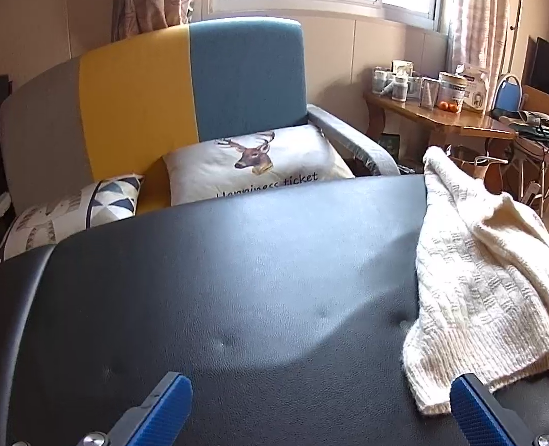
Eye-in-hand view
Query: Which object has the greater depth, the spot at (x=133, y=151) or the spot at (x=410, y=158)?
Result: spot at (x=410, y=158)
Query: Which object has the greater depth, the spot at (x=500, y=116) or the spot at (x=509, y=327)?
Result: spot at (x=500, y=116)
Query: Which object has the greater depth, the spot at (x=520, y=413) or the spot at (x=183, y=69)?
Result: spot at (x=183, y=69)
